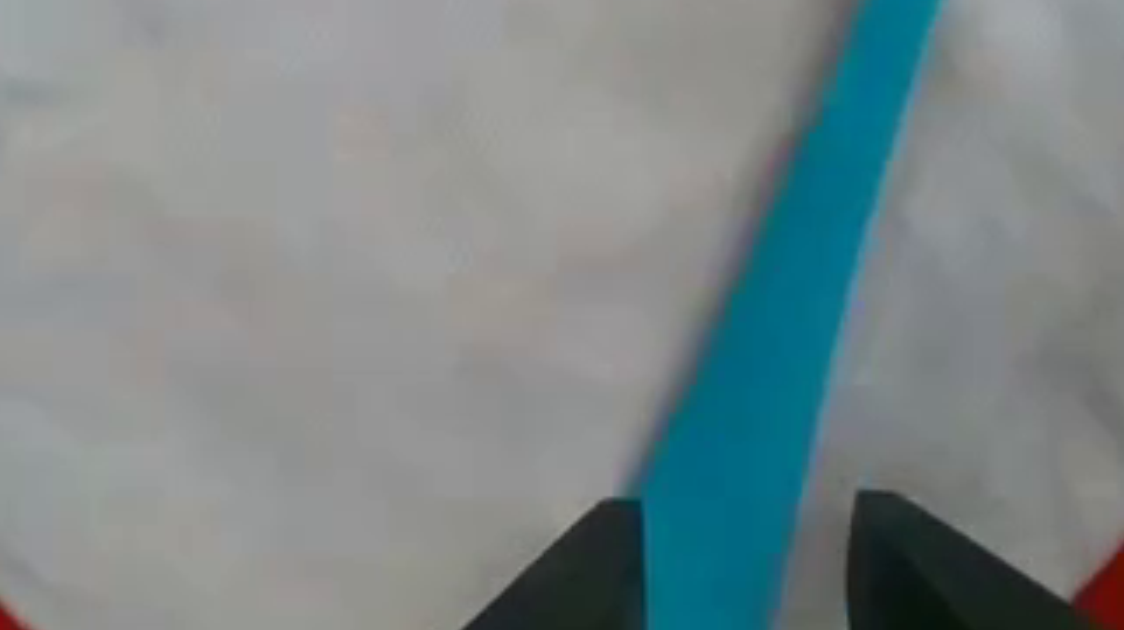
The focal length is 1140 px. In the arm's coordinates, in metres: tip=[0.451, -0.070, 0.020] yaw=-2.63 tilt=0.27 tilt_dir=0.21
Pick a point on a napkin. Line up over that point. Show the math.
Napkin: pixel (369, 239)
Going straight down, the gripper lands at: (756, 515)
Error right in the image ~ -0.038 m
Error up in the image ~ 0.027 m
Image right, in the arm's axes = (cos(yaw), sin(yaw)) = (cos(-2.63), sin(-2.63)) = (-0.872, -0.490)
Image up, in the arm's axes = (-sin(yaw), cos(yaw)) = (0.490, -0.872)
Move = error right * image right + error up * image up = -0.038 * (-0.872, -0.490) + 0.027 * (0.490, -0.872) = (0.046, -0.005) m
New position = tip + move = (0.451, -0.070) + (0.046, -0.005) = (0.497, -0.075) m
Length of the move = sqrt(0.046**2 + (-0.005)**2) = 0.046 m
Lined up before the move (within 0.02 m)? 0.046 >= 0.02, so no
